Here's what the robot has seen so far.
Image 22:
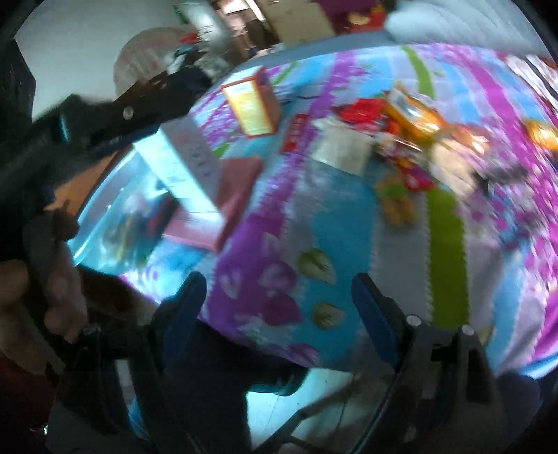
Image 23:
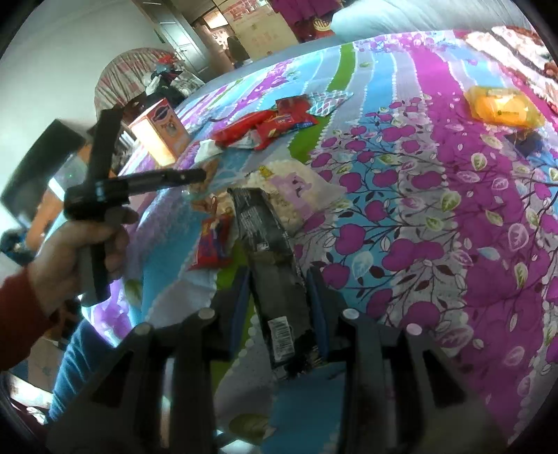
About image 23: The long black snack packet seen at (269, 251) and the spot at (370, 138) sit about 171 mm from each other.
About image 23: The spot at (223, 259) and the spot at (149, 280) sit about 121 mm from each other.
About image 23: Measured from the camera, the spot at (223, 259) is 177 mm away.
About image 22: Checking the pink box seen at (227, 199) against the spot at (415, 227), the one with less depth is the spot at (415, 227).
